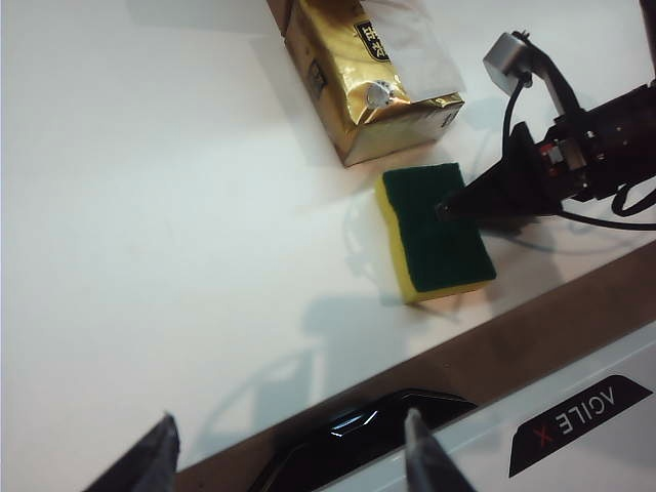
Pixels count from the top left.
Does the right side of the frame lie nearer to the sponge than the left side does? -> Yes.
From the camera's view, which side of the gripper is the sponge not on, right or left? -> Left.
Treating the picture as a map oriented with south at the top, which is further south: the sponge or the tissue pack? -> The tissue pack.
